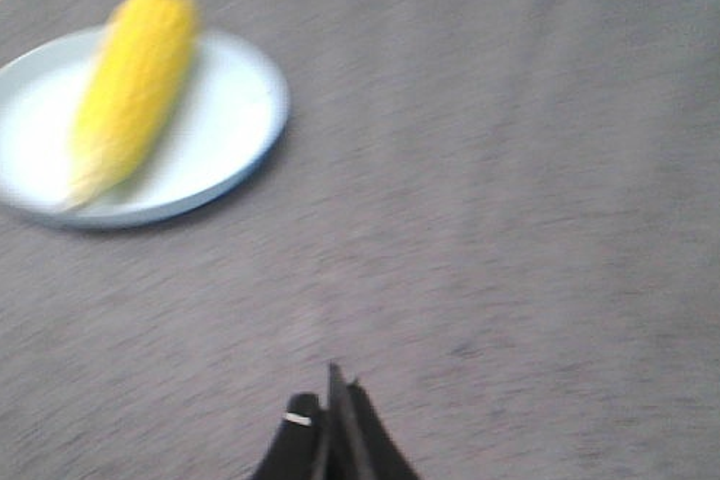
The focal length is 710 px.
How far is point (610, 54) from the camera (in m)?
0.557
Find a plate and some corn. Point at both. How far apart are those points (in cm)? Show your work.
Plate: pixel (224, 127), depth ≈ 46.0 cm
Corn: pixel (146, 54), depth ≈ 43.4 cm
Difference in the image plane ≈ 5.9 cm
Depth difference = 46.0 - 43.4 = 2.6 cm
Total distance = √(difference in the image plane² + depth difference²) = √(5.9² + 2.6²) = 6.4 cm
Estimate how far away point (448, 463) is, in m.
0.307
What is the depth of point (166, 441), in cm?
30.8
